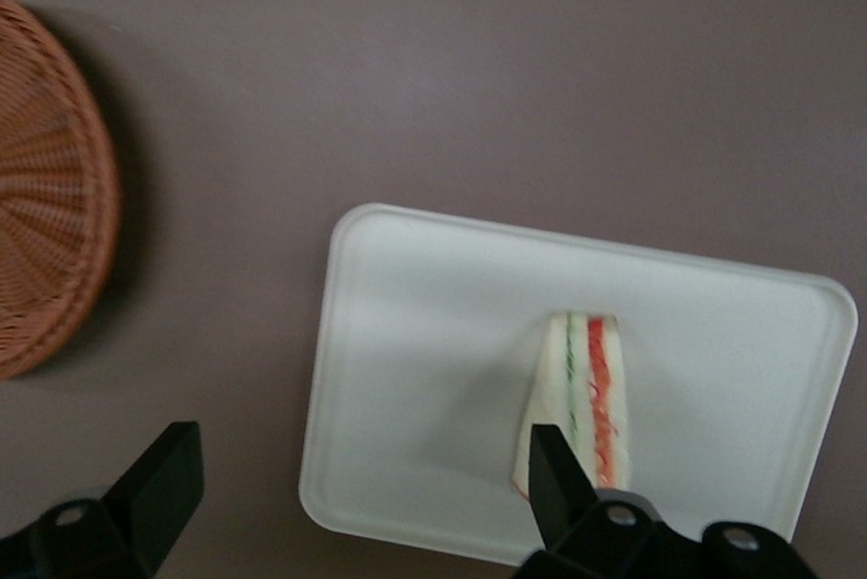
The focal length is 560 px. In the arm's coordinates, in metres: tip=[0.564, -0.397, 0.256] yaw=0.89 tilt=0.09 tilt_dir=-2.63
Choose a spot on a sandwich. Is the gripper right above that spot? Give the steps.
Sandwich: pixel (583, 395)
Spot straight below the gripper: (420, 276)
Gap right in the image ≈ 0.116 m
Gap up in the image ≈ -0.083 m
Image right, in the arm's axes = (cos(yaw), sin(yaw)) = (cos(0.89), sin(0.89)) = (0.629, 0.777)
Image up, in the arm's axes = (-sin(yaw), cos(yaw)) = (-0.777, 0.629)
Move = gap right · image right + gap up · image up = 0.116 · (0.629, 0.777) + (-0.083) · (-0.777, 0.629) = (0.137, 0.038) m
Goal = tip + move = (0.564, -0.397) + (0.137, 0.038) = (0.701, -0.359) m
Length of the move = √(0.137² + 0.038²) = 0.142 m
Lined up (within 0.02 m)? 0.142 ≥ 0.02, so no
